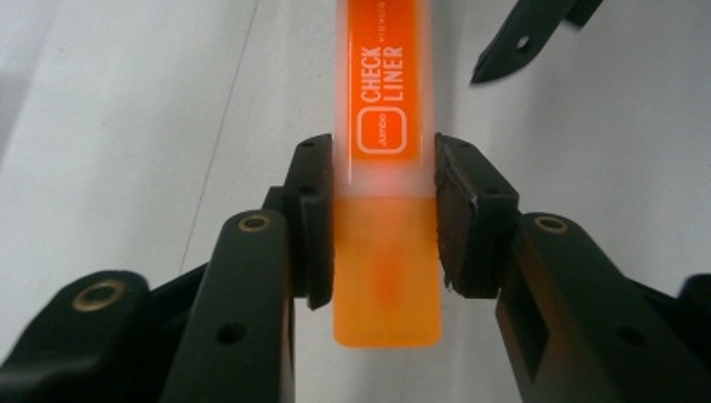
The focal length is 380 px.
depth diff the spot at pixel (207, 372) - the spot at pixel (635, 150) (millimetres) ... -100
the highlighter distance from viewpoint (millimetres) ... 88
